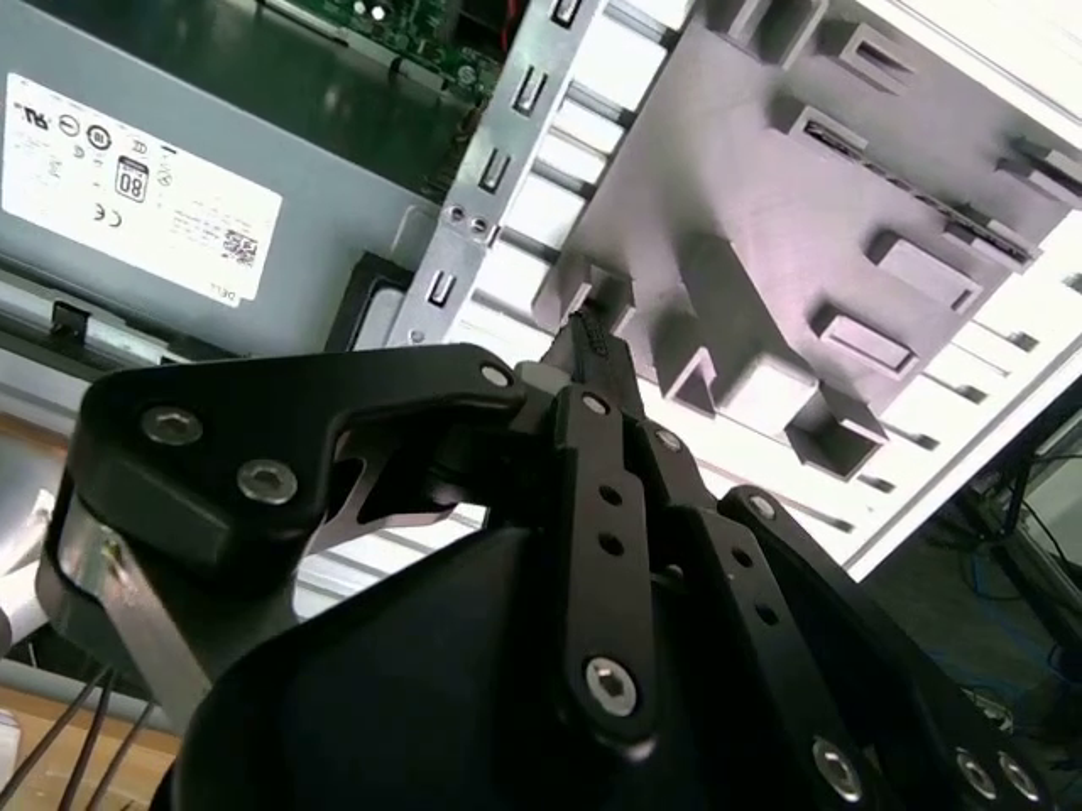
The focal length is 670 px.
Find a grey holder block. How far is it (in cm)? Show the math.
Location: (891, 252)
Edges: (872, 242), (972, 302)
Size in the image = √((972 - 872)² + (302 - 242)²) = 117 px
True size ≈ 6.3 cm
Depth = focal length × true size / size in the image = 670 × 6.3 / 117 = 36.1 cm
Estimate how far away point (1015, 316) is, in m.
0.37
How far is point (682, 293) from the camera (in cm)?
36.7
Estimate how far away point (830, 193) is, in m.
0.34
